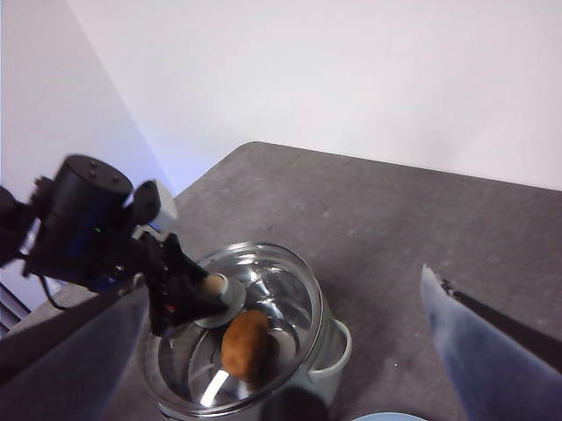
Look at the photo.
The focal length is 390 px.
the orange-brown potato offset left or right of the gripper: left 5 cm
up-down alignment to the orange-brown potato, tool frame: down 27 cm
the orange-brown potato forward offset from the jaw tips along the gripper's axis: 29 cm
